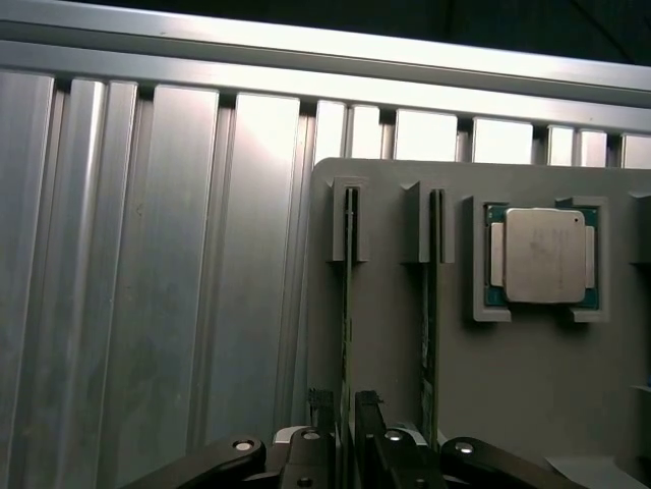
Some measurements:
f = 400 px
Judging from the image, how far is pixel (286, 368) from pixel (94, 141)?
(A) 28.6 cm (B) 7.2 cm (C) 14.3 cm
C
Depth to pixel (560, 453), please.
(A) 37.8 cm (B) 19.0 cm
B
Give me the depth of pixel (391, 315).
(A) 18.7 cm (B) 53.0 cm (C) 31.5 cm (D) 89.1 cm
A
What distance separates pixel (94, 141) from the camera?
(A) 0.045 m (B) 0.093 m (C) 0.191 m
C
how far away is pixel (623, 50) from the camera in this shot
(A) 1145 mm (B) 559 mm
A
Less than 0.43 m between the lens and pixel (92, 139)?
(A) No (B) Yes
B
